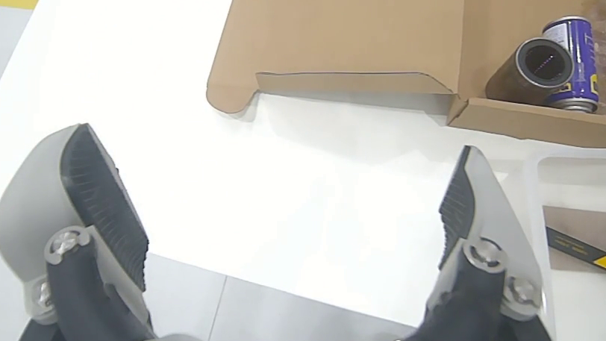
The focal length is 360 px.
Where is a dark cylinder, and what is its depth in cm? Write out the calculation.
Position in the image: (537, 68)
Endpoints: (509, 56), (548, 95)
Apparent span = √((548 - 509)² + (95 - 56)²) = 55 px
Actual span ≈ 4.6 cm
Distance = focal length · actual span / apparent span = 360 · 4.6 / 55 = 30.1 cm
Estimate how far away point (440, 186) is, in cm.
35.8
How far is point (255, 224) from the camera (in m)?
0.372
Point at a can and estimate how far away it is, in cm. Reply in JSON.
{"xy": [574, 32], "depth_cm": 34.0}
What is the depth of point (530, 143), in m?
0.358
